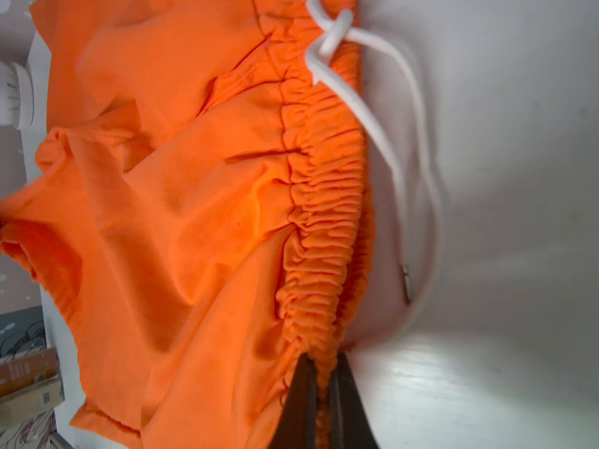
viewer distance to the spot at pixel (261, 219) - 14 cm
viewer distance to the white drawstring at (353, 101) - 10 cm
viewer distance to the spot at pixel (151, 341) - 20 cm
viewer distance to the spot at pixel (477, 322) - 9 cm
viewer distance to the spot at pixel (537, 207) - 8 cm
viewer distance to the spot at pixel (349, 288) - 11 cm
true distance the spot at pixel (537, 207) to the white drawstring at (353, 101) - 8 cm
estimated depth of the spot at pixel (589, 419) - 8 cm
